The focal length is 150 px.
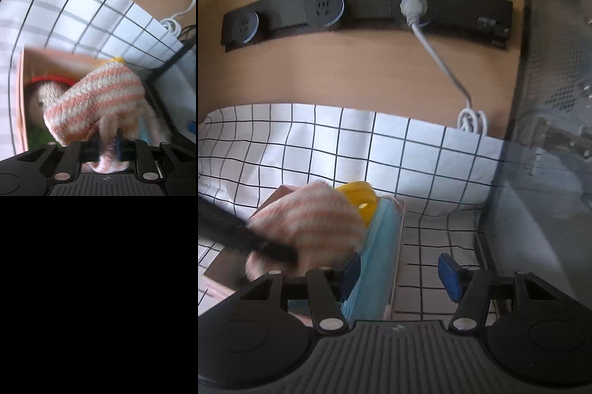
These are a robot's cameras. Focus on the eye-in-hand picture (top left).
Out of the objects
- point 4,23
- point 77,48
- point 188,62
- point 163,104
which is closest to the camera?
point 4,23

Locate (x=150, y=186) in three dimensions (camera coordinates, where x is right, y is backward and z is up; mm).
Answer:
(21, -52, -37)

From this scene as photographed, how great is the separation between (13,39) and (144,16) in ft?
0.700

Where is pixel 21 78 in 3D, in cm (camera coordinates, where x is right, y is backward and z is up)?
(-9.4, -16.7, 2.4)

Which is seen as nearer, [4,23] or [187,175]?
[187,175]

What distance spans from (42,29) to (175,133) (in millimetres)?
343

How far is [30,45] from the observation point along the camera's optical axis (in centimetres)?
19.9

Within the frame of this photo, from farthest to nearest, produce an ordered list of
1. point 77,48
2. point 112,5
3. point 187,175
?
point 77,48, point 112,5, point 187,175

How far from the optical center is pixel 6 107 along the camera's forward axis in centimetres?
18.8

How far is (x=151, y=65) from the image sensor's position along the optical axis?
33.8 cm

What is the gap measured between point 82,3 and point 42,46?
0.291 feet

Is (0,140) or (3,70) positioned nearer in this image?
(0,140)

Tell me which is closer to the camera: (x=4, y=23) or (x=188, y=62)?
(x=4, y=23)

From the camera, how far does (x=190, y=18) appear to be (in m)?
0.284

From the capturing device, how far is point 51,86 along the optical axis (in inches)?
6.91

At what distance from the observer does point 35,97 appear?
16.4 cm

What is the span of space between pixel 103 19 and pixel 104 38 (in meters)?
0.036

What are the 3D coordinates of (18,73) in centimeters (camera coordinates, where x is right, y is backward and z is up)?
(-12.4, -20.9, 3.7)

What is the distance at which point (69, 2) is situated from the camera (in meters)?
0.179

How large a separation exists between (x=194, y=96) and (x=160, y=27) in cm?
16.6

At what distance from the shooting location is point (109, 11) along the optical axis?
20.4cm

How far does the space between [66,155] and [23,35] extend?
0.600ft

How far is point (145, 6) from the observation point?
24.1 cm
